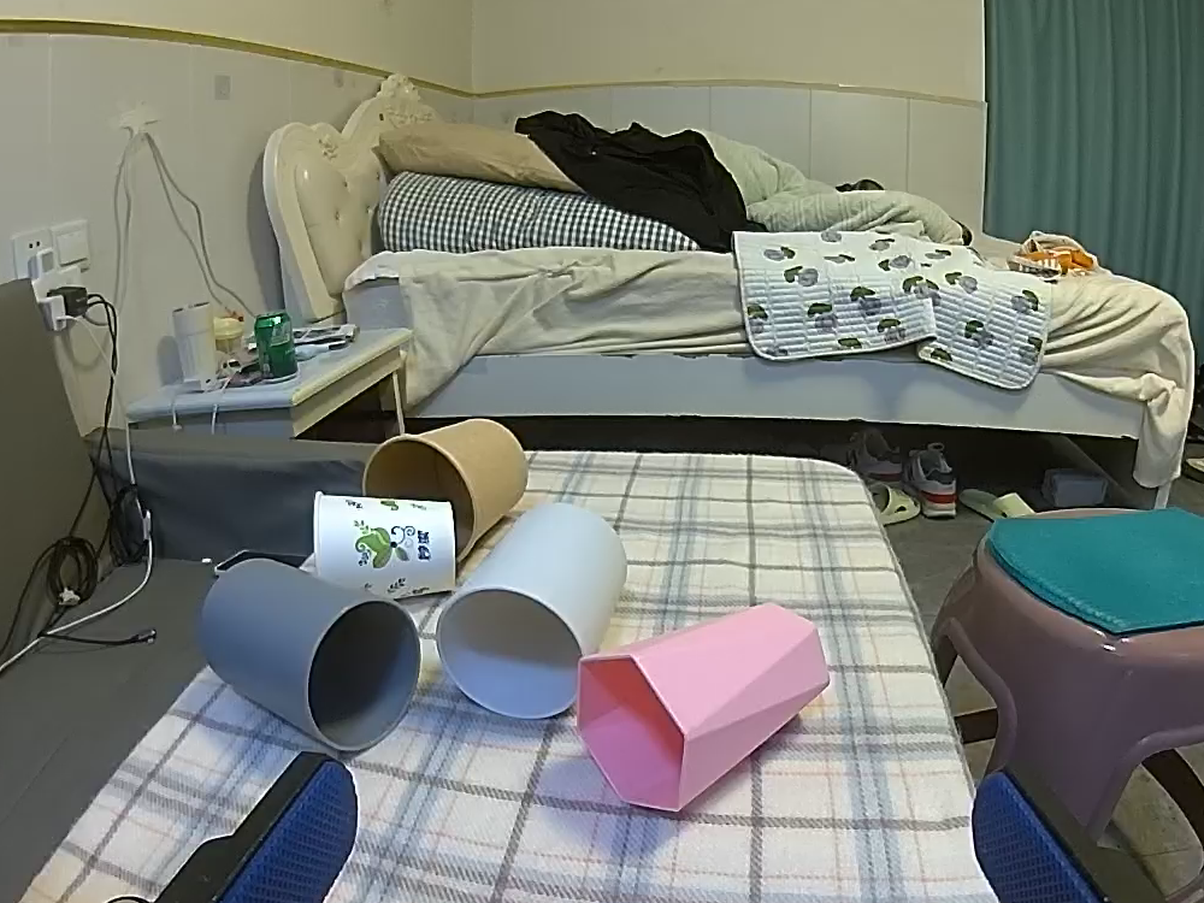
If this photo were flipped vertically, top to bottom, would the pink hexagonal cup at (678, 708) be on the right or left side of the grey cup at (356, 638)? Right
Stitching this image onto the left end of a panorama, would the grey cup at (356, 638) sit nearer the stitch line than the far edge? No
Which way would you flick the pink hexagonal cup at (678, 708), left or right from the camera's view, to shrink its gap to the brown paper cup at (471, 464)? Left
